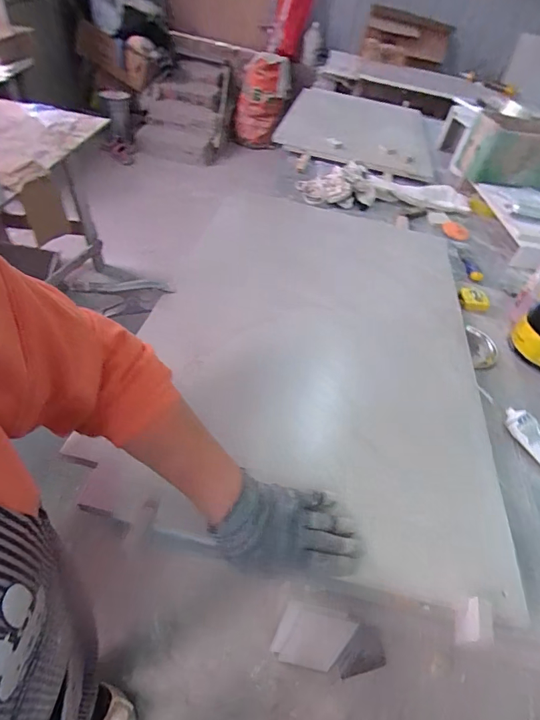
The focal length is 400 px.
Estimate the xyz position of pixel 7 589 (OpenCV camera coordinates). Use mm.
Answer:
(-158, 138, 239)

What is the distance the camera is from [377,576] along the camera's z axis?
449mm

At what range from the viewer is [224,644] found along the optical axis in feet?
3.606

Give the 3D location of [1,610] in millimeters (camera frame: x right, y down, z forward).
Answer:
(-159, 148, 234)

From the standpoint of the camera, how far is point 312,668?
107.9cm

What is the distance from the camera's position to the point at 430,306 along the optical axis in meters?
0.779

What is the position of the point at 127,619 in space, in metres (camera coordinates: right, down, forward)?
(-0.394, 0.720, 1.098)

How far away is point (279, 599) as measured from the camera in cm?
115.0

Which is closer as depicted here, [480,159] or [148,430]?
[148,430]

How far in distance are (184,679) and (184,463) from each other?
1.003 m

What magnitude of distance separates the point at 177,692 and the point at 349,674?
46.2 cm

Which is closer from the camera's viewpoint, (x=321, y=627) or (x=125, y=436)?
(x=125, y=436)

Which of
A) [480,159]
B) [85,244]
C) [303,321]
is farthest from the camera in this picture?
[85,244]

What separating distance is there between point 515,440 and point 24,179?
1415mm

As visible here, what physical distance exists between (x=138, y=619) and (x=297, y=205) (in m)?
1.224

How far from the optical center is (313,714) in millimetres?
1025

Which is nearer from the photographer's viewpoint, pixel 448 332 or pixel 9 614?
pixel 9 614

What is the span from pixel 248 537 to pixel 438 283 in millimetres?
689

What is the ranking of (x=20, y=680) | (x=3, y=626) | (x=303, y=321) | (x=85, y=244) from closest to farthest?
(x=3, y=626), (x=20, y=680), (x=303, y=321), (x=85, y=244)

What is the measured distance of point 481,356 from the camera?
786 mm

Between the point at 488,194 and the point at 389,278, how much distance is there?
25.22 inches

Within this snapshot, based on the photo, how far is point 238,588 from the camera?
3.780ft

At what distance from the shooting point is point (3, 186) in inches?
43.89
